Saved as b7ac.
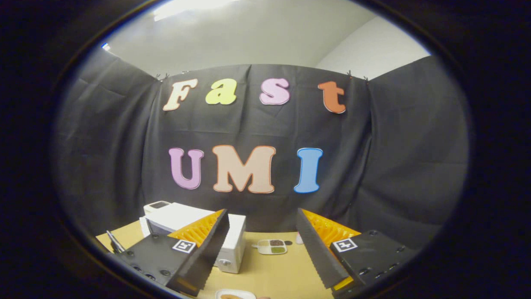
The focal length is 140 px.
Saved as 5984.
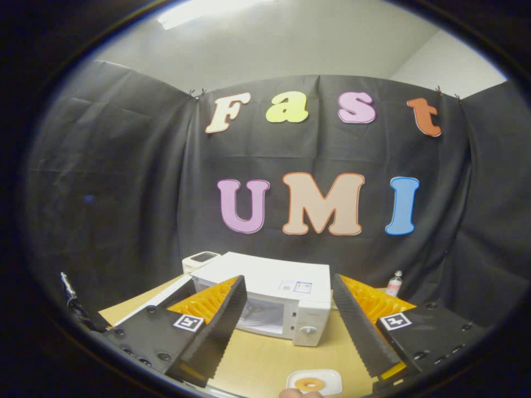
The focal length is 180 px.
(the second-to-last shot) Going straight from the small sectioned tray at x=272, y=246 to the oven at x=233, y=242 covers 381 millimetres.
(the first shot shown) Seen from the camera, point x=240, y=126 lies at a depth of 820 millimetres.
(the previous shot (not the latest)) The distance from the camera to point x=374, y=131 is 734 millimetres.
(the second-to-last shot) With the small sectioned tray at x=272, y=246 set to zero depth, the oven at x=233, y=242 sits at -231 millimetres.
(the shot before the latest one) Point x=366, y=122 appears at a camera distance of 758 millimetres.
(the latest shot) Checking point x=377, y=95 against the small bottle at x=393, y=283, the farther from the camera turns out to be point x=377, y=95.
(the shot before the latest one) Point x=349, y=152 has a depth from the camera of 765 millimetres.
